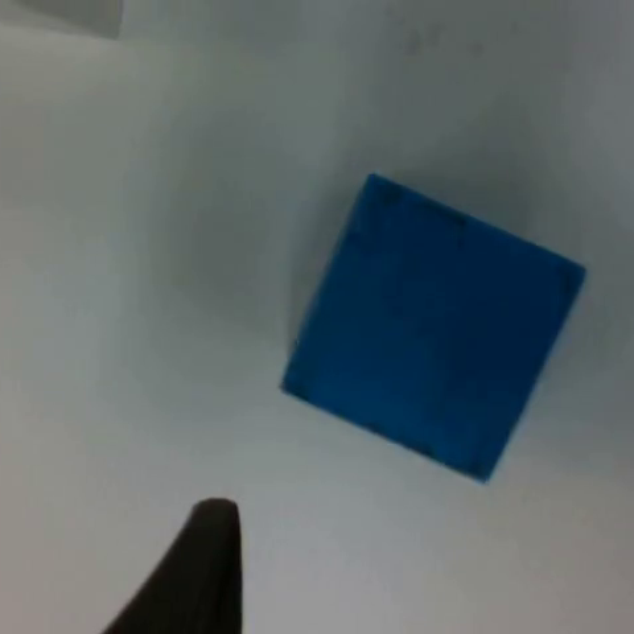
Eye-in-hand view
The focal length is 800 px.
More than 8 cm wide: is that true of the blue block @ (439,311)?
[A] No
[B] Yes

A

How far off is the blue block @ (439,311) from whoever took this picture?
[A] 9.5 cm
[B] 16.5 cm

B

